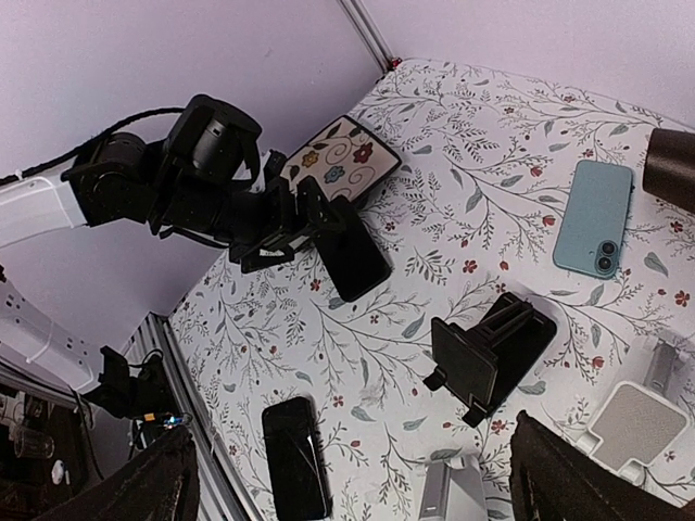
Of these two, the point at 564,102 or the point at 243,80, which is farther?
the point at 243,80

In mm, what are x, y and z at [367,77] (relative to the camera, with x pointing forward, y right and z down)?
(731, 40, -388)

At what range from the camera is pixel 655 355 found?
0.225 metres

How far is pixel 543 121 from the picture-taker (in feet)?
1.427

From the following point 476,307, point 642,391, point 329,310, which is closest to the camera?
point 642,391

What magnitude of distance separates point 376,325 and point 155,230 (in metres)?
0.259

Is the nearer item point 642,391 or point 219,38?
point 642,391

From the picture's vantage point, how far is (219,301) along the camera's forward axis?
588 mm

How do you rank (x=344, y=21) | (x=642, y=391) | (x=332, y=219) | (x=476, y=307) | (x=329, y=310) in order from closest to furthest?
(x=642, y=391), (x=476, y=307), (x=332, y=219), (x=329, y=310), (x=344, y=21)

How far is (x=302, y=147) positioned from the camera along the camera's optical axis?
65.7 centimetres

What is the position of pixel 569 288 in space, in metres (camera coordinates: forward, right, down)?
(0.324, 0.220, 0.030)

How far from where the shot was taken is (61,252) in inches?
20.78

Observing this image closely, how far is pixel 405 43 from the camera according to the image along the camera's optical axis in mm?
648

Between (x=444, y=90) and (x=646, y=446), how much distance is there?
22.50 inches

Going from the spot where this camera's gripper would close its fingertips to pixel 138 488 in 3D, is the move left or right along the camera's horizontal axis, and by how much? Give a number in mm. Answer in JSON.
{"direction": "left", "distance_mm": 48}

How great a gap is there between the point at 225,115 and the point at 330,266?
25.8 centimetres

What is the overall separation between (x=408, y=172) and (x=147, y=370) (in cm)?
55.9

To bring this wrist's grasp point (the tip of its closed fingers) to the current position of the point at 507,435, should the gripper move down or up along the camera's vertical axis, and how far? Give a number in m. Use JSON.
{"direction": "down", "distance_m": 0.109}

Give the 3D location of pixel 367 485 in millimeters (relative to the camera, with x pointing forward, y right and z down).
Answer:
(328, 19, 231)

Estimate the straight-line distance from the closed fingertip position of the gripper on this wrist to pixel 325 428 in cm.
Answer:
32.4

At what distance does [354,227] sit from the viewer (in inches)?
19.34

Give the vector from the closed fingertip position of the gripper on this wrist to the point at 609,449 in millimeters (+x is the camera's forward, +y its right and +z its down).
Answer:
(119, 202, 97)

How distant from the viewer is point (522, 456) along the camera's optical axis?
0.282 ft

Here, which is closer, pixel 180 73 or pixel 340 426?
pixel 340 426

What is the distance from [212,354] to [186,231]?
26.0 centimetres

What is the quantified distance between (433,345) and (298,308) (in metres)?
0.234

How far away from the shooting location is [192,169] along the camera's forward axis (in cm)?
29.1
